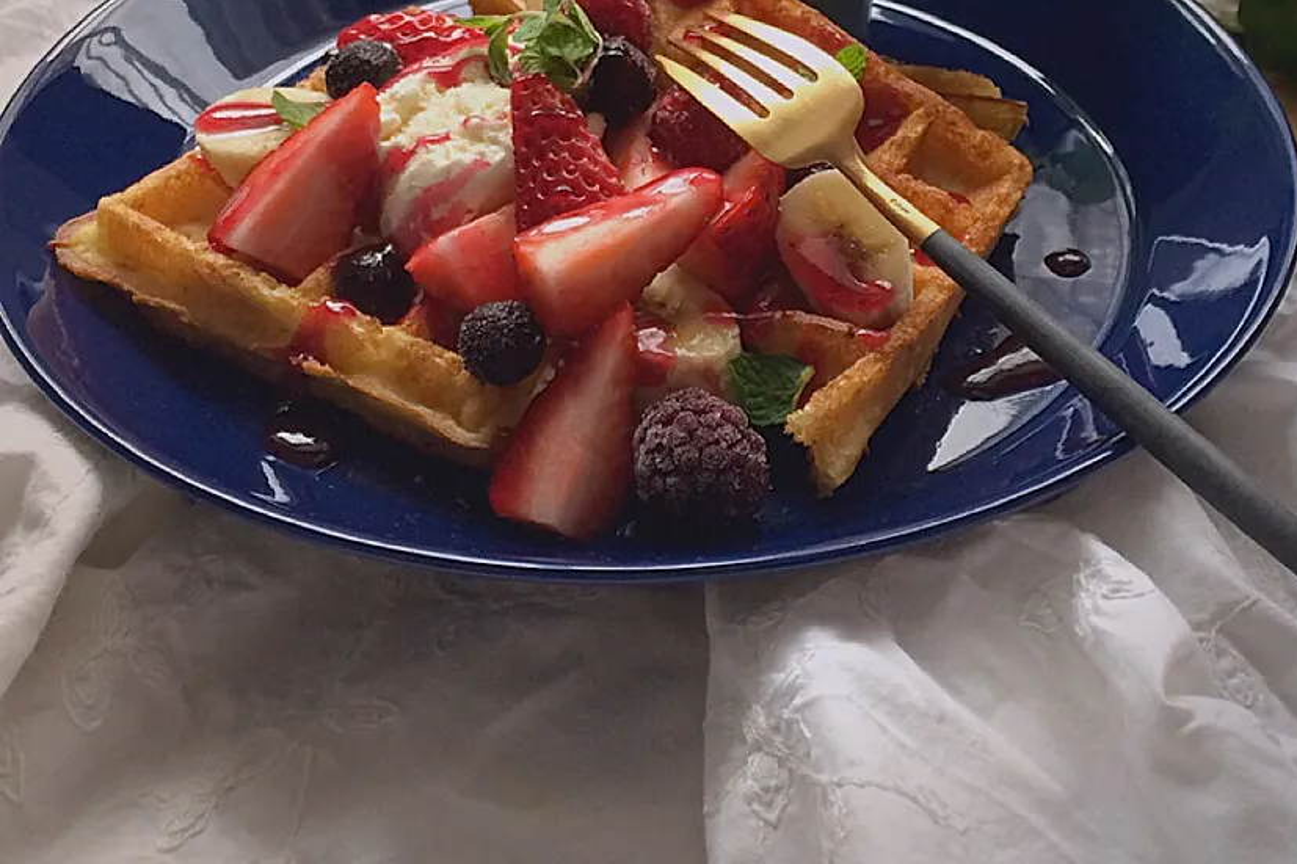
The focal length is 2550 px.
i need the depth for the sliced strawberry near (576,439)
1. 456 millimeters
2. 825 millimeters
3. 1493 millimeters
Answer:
1
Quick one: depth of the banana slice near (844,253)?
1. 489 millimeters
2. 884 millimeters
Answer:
1
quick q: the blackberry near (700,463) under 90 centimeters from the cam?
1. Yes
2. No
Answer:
1
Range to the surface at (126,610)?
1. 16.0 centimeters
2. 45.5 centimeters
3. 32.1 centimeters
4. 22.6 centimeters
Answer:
2
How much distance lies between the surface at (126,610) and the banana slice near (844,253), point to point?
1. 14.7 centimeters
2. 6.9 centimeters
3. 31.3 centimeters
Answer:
1
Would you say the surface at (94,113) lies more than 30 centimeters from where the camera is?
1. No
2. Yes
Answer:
2
